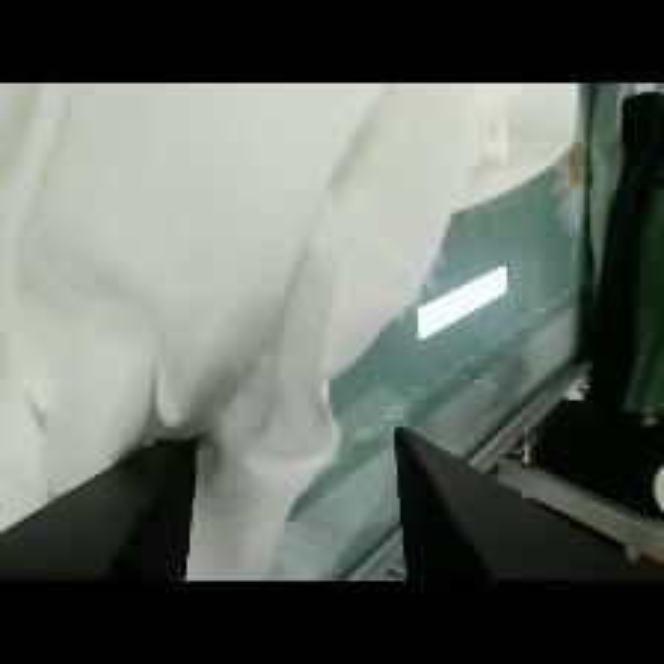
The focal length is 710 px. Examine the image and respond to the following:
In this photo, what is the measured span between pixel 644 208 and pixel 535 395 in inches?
8.47

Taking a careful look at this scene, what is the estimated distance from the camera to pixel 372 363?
1.311 ft

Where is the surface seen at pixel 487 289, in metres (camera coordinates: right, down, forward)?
(0.129, -0.040, 0.517)

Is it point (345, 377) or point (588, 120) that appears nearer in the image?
point (345, 377)

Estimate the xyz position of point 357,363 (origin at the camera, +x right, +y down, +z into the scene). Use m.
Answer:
(0.026, 0.011, 0.385)

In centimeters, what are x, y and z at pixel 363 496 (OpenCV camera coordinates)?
(3.1, 8.7, 40.6)

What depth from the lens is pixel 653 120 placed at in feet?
2.134

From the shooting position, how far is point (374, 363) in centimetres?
40.2

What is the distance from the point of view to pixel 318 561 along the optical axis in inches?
14.80

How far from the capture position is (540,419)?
0.625m

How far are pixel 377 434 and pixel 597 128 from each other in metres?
0.392

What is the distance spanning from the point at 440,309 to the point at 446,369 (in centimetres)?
4.5

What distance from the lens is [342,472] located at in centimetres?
38.4

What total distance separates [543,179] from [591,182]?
0.119 metres

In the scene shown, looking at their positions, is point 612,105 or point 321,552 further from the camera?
point 612,105

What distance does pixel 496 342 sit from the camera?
21.67 inches

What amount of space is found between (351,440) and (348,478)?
2.1 cm

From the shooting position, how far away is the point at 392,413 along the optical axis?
426 mm

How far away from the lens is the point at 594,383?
0.758 m

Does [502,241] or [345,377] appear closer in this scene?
[345,377]

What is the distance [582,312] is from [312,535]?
0.456m
